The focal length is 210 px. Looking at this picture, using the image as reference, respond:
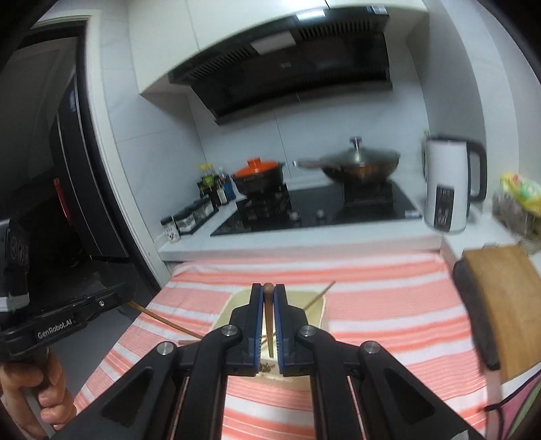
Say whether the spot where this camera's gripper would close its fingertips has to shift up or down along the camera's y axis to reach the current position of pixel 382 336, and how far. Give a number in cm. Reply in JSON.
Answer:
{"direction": "down", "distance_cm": 15.1}

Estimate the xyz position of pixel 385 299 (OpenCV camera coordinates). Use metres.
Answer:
(0.252, 0.139, 0.374)

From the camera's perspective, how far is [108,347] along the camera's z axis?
1297 millimetres

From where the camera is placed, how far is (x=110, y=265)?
3.309ft

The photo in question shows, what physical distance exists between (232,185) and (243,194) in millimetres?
354

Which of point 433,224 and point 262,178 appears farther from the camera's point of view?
point 262,178

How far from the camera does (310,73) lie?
65.5cm

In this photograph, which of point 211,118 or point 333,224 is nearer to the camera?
point 333,224

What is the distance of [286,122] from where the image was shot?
93.3cm

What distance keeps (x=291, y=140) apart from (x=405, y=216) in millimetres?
683

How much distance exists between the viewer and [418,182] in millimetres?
730

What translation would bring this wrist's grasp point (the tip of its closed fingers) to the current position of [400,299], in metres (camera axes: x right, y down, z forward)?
(0.282, 0.101, 0.229)

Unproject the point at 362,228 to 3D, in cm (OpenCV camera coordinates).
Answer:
(27.2, -1.5, 54.8)

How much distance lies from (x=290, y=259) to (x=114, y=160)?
0.75 metres

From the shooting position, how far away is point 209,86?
750 mm

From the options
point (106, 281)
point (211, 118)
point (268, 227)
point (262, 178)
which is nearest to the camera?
point (268, 227)

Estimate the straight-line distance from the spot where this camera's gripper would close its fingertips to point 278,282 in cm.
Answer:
41.1

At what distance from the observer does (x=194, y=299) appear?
555 millimetres

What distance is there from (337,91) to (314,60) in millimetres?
199

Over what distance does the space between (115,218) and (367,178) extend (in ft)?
3.17

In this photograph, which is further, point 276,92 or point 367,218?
point 276,92

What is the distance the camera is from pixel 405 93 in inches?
25.51

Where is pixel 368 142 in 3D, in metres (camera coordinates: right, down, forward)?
(0.492, -0.445, 0.853)

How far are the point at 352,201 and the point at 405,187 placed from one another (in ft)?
0.94

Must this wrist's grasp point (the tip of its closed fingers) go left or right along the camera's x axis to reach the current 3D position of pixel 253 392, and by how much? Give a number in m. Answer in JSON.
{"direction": "left", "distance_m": 0.024}

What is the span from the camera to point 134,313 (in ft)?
4.31

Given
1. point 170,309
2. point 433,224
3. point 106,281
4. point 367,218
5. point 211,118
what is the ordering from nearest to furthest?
point 433,224
point 170,309
point 367,218
point 211,118
point 106,281
